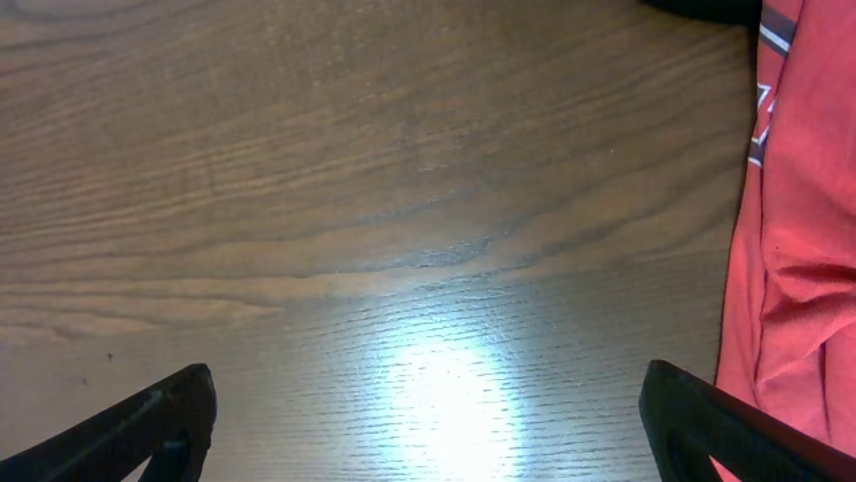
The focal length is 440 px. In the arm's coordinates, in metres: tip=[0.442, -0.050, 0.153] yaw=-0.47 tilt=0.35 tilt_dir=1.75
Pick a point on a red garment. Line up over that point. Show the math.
Red garment: pixel (796, 201)
Spot straight below the gripper: (486, 258)
Gap right in the picture ≈ 0.145 m
Gap up in the picture ≈ 0.037 m
Picture right, in the arm's axes = (cos(yaw), sin(yaw)) = (cos(-0.47), sin(-0.47)) = (0.892, -0.453)
Picture up, in the arm's axes = (-sin(yaw), cos(yaw)) = (0.453, 0.892)
Move = gap right × picture right + gap up × picture up = 0.145 × (0.892, -0.453) + 0.037 × (0.453, 0.892) = (0.146, -0.033) m
Goal = tip + move = (0.442, -0.050) + (0.146, -0.033) = (0.588, -0.083) m
Length of the move = √(0.146² + (-0.033)²) = 0.150 m
Lined up to begin with (within 0.02 m)? 0.150 ≥ 0.02, so no
